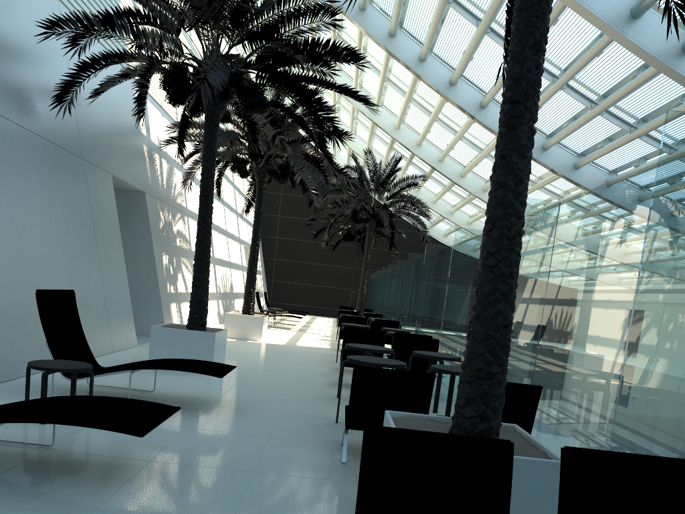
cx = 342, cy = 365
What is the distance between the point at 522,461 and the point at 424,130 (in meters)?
17.7

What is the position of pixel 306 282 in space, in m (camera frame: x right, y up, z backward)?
(-2.12, 4.80, -33.85)

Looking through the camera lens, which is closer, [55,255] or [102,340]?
[55,255]

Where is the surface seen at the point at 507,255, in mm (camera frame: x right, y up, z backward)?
(1048, 696, -3708)

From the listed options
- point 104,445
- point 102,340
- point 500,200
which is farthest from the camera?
point 102,340

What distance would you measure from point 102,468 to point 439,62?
13.9 meters

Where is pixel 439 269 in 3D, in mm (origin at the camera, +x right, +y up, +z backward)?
(1935, 1925, -11677)

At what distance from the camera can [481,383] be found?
12.4 feet

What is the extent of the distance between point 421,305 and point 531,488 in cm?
858

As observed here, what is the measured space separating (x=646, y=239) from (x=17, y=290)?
7086 mm

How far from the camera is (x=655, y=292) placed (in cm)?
328

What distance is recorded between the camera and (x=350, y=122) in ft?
78.8

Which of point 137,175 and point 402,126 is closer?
point 137,175

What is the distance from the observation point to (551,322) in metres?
5.86

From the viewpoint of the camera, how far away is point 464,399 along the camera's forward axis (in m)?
3.85

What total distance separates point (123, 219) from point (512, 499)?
39.3 ft

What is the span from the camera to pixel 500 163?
3.71m

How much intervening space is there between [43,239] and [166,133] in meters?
8.36

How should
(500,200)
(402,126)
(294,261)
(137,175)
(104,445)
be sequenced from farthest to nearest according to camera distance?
(294,261) → (402,126) → (137,175) → (104,445) → (500,200)

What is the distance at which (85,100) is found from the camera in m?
10.2

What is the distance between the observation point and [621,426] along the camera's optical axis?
3371 mm

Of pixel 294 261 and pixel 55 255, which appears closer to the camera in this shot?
pixel 55 255

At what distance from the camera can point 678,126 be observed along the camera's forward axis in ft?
10.4
